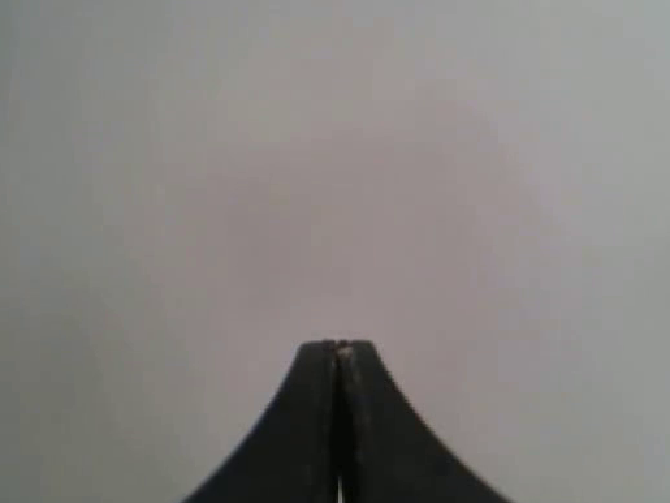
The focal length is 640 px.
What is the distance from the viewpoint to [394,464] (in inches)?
3.05

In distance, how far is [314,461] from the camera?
7.9cm

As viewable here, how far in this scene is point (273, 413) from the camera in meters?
0.090

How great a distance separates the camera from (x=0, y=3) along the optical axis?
1.558ft

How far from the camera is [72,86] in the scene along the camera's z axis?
0.475 metres

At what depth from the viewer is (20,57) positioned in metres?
0.475

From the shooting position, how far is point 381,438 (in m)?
0.084
